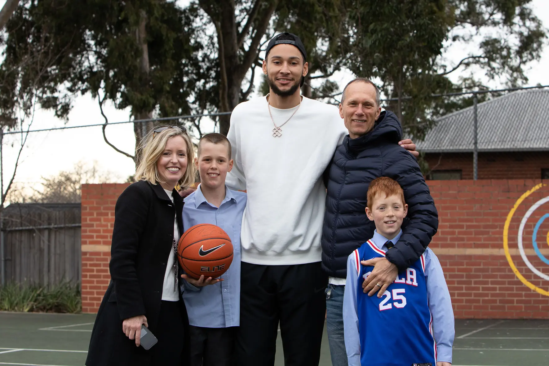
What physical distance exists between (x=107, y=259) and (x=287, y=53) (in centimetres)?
742

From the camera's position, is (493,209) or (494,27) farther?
(494,27)

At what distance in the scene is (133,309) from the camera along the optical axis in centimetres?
307

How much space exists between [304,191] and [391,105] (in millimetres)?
6782

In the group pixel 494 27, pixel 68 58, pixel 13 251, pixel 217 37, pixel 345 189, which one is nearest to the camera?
pixel 345 189

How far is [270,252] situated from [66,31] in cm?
1251

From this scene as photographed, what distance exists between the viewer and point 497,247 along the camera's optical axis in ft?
29.2

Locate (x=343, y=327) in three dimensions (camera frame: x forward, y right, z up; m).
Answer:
(3.11, 0.36, -0.75)

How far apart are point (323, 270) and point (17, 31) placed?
1350cm

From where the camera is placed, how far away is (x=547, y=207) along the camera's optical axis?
28.8 ft

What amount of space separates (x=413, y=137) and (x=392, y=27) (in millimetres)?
3277

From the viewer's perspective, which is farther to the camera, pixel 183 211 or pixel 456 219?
pixel 456 219

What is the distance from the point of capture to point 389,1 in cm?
959

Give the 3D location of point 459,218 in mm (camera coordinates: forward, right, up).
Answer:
(8984, 2779, -527)

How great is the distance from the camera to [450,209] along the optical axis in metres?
8.99

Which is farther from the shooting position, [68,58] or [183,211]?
[68,58]

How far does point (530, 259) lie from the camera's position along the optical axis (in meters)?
8.77

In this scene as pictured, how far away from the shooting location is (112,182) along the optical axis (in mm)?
10336

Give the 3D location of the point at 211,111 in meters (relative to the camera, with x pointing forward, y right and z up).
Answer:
(19.16, -2.01, 2.31)

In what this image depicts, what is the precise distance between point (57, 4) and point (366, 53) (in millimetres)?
7270

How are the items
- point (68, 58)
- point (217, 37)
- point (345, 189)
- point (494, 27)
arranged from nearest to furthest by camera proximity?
point (345, 189) < point (68, 58) < point (217, 37) < point (494, 27)

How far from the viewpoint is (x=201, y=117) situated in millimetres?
9797

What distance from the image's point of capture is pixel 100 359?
10.2ft
